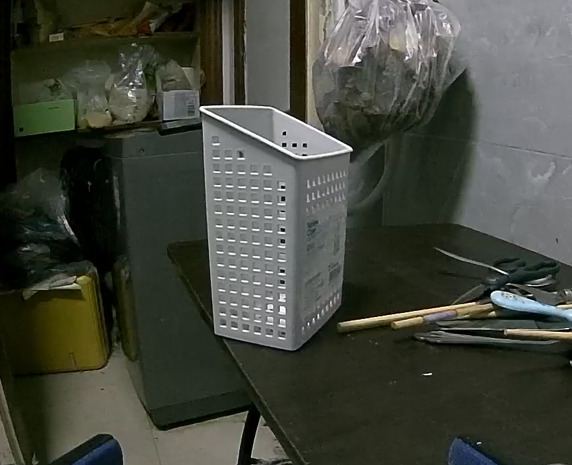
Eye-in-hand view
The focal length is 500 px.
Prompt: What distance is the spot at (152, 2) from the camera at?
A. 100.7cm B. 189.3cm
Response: B.

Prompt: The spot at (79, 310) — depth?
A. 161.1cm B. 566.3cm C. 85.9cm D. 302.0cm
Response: A.

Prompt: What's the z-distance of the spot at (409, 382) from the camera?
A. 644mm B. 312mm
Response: B.

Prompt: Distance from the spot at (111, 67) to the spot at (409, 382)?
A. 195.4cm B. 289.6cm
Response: A.

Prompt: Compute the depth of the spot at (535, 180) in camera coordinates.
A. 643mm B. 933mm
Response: A.

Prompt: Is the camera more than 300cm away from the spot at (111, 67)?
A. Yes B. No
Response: B.

